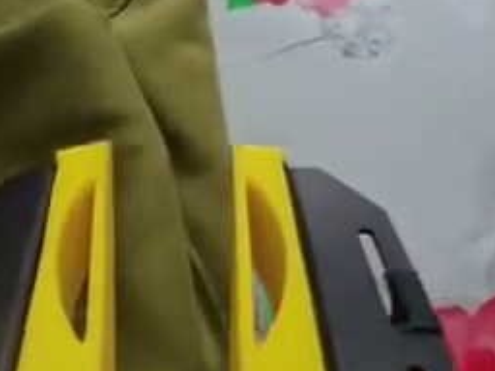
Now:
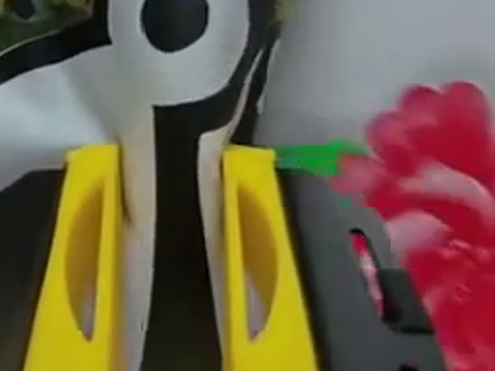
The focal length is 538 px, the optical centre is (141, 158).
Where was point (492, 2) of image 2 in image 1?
out of view
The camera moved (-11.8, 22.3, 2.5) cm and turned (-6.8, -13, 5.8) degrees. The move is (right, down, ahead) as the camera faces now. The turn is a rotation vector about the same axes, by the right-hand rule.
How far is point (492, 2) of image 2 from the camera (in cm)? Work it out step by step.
In image 1: out of view, so can't triangulate
Estimated depth ≈ 19.0 cm
